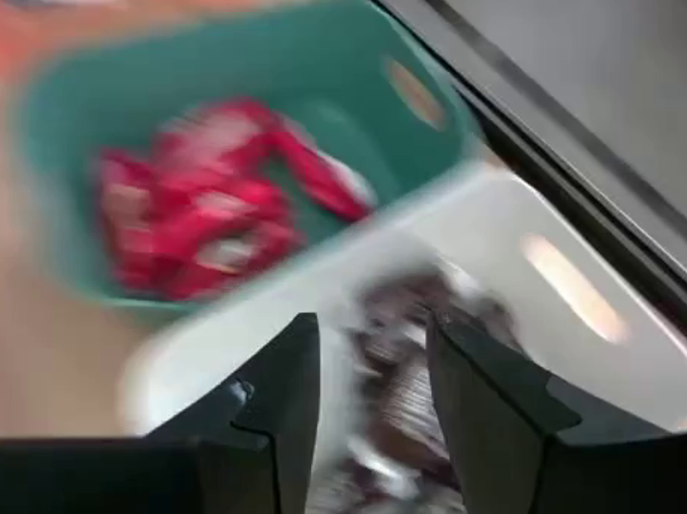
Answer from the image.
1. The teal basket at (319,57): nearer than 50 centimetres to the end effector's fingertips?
Yes.
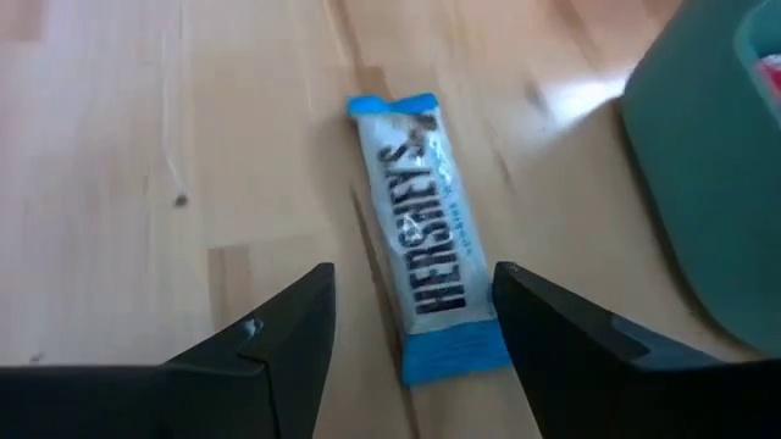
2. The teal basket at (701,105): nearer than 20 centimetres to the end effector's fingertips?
Yes.
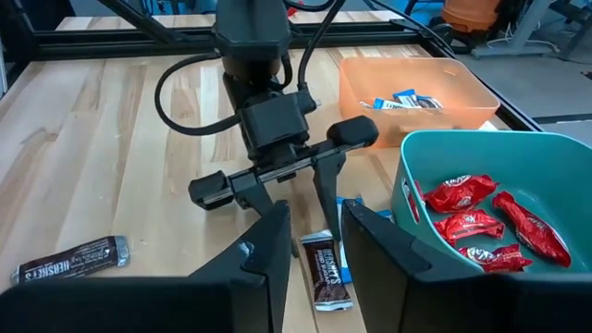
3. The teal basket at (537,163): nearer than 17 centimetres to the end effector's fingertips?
No.
